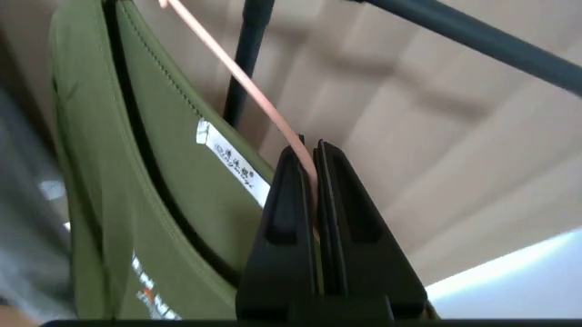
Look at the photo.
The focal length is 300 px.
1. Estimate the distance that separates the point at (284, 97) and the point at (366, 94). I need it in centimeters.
14.1 cm
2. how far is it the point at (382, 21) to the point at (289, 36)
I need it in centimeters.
12.9 cm
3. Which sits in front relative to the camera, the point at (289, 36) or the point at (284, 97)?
the point at (289, 36)
